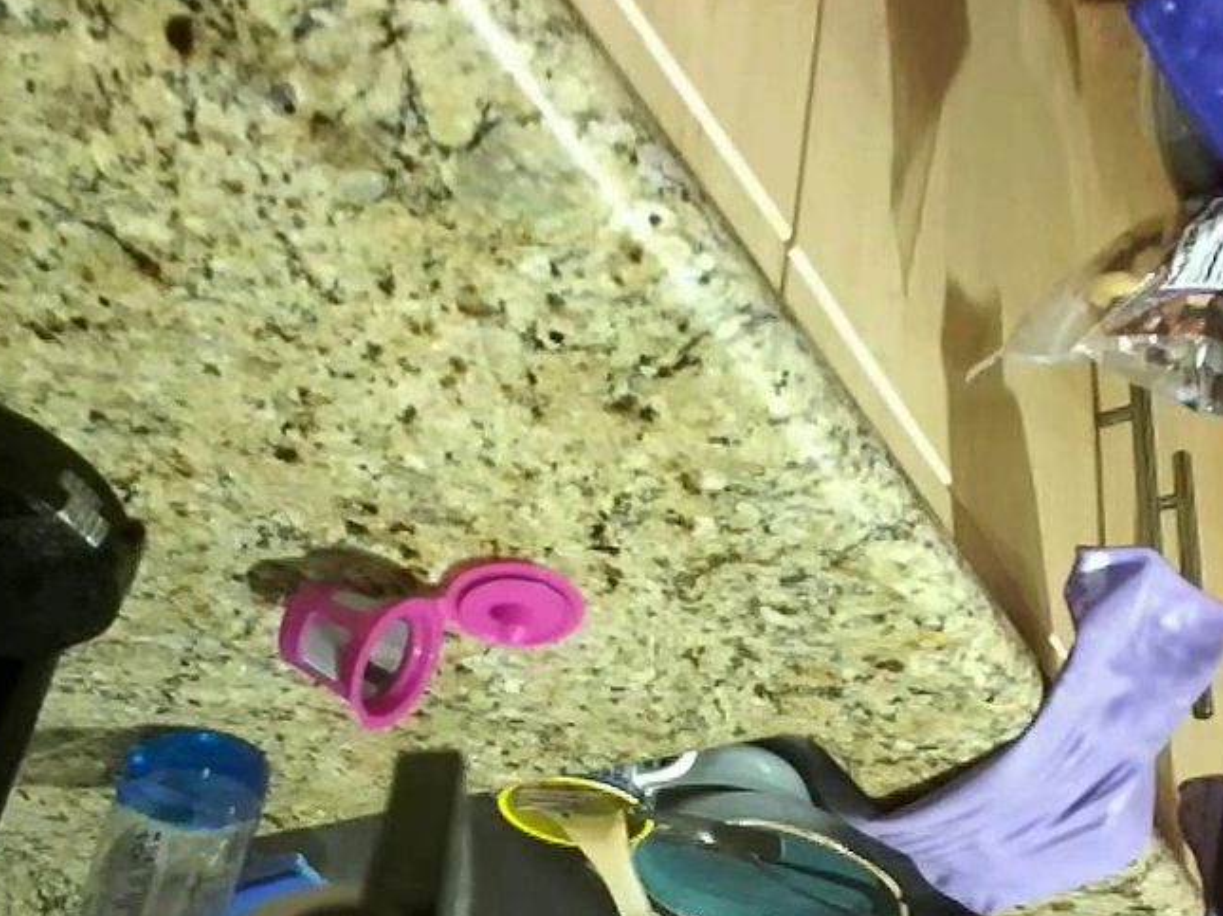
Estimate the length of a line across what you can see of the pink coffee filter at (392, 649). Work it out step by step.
Actual span: about 10.9 cm
Edge pixels: (291, 665), (580, 621)
Span in the image = sqrt((580 - 291)^2 + (665 - 621)^2) = 292 px
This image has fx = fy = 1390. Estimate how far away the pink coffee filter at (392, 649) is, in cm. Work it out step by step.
Depth = focal length * actual span / span in the image = 1390 * 10.9 / 292 = 51.9 cm
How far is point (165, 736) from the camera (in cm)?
67.2
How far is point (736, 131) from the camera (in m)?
0.48
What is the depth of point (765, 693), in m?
0.56
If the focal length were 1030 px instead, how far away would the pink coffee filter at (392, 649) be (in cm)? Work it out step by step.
Depth = focal length * actual span / span in the image = 1030 * 10.9 / 292 = 38.4 cm
